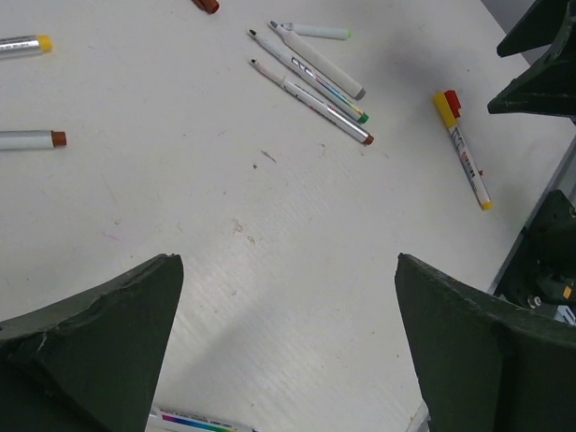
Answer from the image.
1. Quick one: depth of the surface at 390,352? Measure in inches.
Roughly 11.5 inches from the viewpoint.
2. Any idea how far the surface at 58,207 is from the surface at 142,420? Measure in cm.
Just about 16.1 centimetres.
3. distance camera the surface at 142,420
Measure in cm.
I'd estimate 11.2 centimetres.
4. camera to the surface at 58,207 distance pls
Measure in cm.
Maybe 22.2 centimetres.
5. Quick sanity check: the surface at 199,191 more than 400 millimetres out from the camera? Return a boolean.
false
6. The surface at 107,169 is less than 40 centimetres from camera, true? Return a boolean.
true
